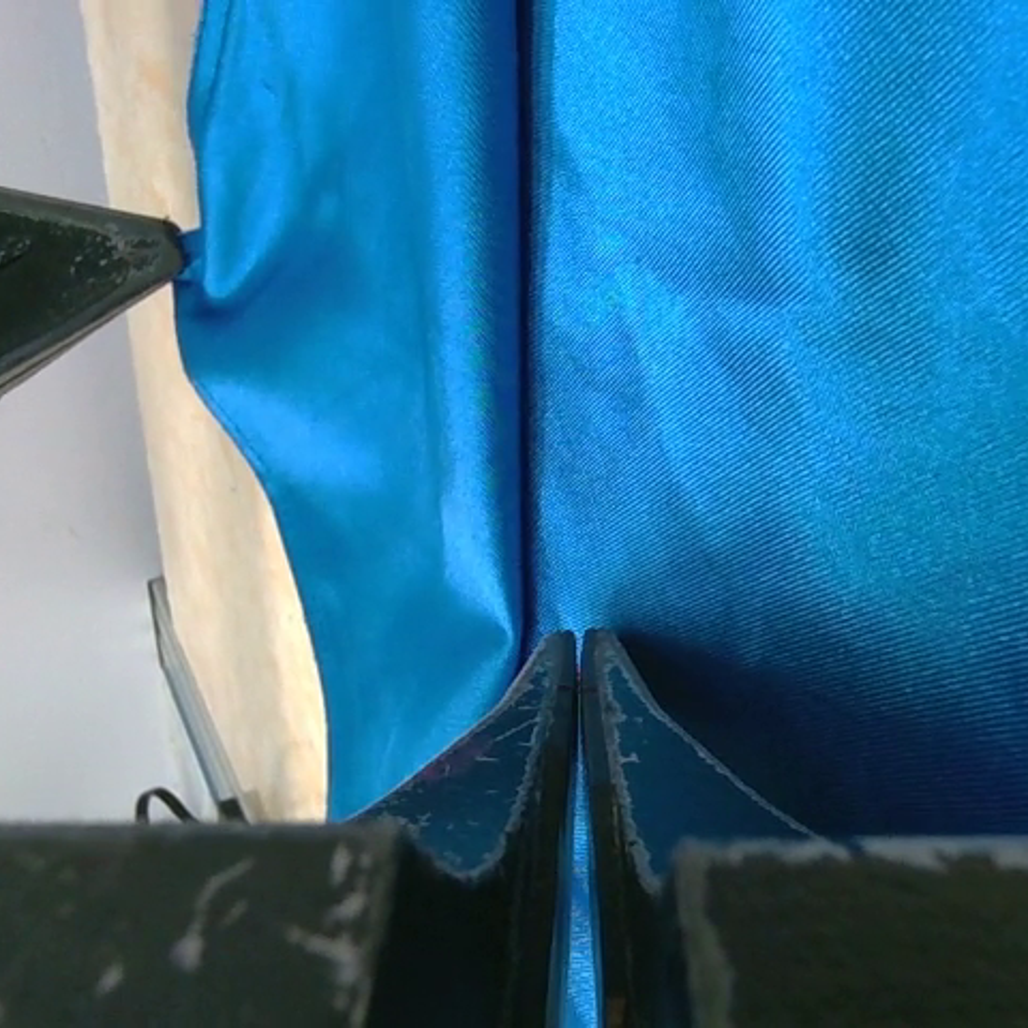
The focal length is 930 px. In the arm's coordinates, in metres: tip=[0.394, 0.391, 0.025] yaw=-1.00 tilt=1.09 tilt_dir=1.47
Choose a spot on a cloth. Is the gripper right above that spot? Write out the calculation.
Cloth: pixel (898, 352)
Spot straight below the gripper: (610, 640)
Offset right in the image ≈ 0.052 m
Offset up in the image ≈ 0.052 m
Image right, in the arm's axes = (cos(yaw), sin(yaw)) = (cos(-1.00), sin(-1.00)) = (0.540, -0.841)
Image up, in the arm's axes = (-sin(yaw), cos(yaw)) = (0.841, 0.540)
Move = offset right × image right + offset up × image up = 0.052 × (0.540, -0.841) + 0.052 × (0.841, 0.540) = (0.072, -0.016) m
New position = tip + move = (0.394, 0.391) + (0.072, -0.016) = (0.466, 0.375) m
Distance to move = √(0.072² + (-0.016)²) = 0.074 m
Lined up (within 0.02 m)? 0.074 ≥ 0.02, so no
